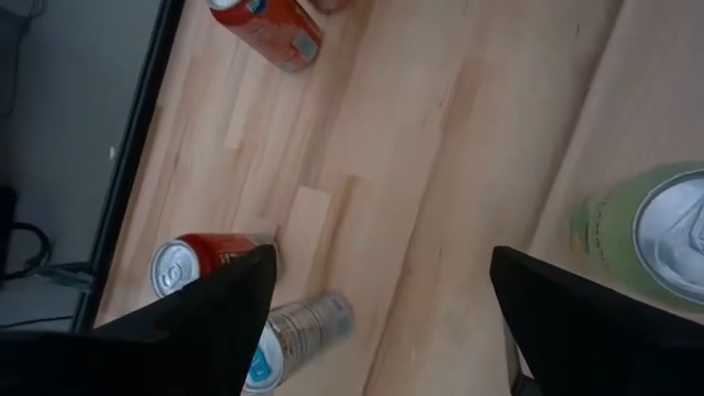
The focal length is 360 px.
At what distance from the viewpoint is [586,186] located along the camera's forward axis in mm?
262

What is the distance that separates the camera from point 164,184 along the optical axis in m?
0.46

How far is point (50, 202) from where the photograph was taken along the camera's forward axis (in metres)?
1.78

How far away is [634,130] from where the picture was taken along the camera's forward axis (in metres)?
0.26

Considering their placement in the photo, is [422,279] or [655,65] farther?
[422,279]

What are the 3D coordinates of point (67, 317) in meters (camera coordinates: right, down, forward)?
(-0.385, 0.156, 0.472)

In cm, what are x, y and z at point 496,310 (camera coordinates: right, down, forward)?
(12.7, 9.8, 31.7)

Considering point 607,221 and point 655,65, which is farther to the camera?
point 655,65

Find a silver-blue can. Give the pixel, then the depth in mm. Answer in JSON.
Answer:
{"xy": [298, 330], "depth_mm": 266}

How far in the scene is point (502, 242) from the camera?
1.051 ft

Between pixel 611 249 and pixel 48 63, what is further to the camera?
pixel 48 63

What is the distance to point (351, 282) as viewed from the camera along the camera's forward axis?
36.5 centimetres

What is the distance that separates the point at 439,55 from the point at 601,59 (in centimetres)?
13.9

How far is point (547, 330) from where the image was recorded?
0.08 meters

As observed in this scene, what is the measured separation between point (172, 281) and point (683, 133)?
0.40 m

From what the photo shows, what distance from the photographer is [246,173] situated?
0.42 metres

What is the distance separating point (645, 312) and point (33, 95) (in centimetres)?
265.4

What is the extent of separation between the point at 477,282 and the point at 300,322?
163 millimetres
